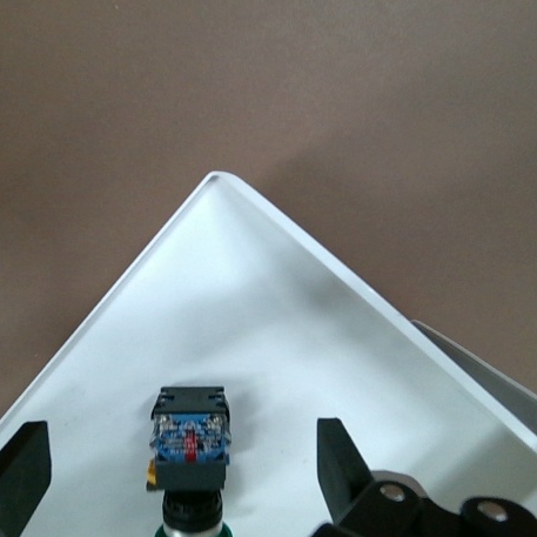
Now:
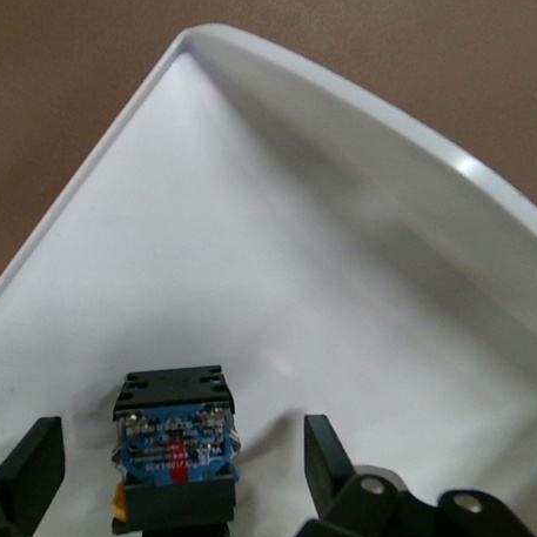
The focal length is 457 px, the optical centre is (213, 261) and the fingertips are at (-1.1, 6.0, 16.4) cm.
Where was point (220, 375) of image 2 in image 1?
[222, 394]
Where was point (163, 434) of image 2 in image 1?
[182, 431]
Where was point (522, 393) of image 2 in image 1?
[436, 421]
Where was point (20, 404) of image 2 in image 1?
[90, 403]
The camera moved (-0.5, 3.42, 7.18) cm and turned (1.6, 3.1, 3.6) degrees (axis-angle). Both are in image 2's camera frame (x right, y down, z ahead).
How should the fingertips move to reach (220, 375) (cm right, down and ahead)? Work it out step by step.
Same point in image 1: (222, 394)
Lens distortion: small
Corrected for the turn = (222, 394) rotated by (-1.6, -3.1, -3.6) degrees = (206, 408)
Shift in y = 408 - 375 = 33 px
Pixels from centre = 408 - 261 = 147 px
Depth = (focal length * move down - pixels from centre * move ahead) / shift = (457 * 3.42 - 147 * 7.18) / 33 = (1562.94 - 1055.46) / 33 = 507.48 / 33 = 15.4 cm
Right of the camera = (x - centre x) * depth / focal length = (220 - 213) * 15.4 / 457 = 0.2 cm
Down from the camera = (y - centre y) * depth / focal length = (375 - 261) * 15.4 / 457 = 3.8 cm
Offset = (right, down, depth) - fingertips = (0.2, 3.8, 15.4) - (-1.1, 6.0, 16.4) = (1.3, -2.2, -1.0) cm
Between the fingers? no
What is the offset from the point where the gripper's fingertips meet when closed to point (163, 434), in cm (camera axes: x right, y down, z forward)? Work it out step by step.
Same point in image 1: (182, 431)
Lens distortion: small
Corrected for the turn = (182, 431) rotated by (-1.6, -3.1, -3.6) degrees = (168, 449)
Shift in y = 449 - 434 = 15 px
Pixels from centre = 449 - 261 = 188 px
Depth = (focal length * move down - pixels from centre * move ahead) / shift = (457 * 3.42 - 188 * 7.18) / 15 = (1562.94 - 1349.84) / 15 = 213.1 / 15 = 14.2 cm
Right of the camera = (x - centre x) * depth / focal length = (163 - 213) * 14.2 / 457 = -1.6 cm
Down from the camera = (y - centre y) * depth / focal length = (434 - 261) * 14.2 / 457 = 5.4 cm
Offset = (right, down, depth) - fingertips = (-1.6, 5.4, 14.2) - (-1.1, 6.0, 16.4) = (-0.5, -0.6, -2.2) cm
Between the fingers? yes
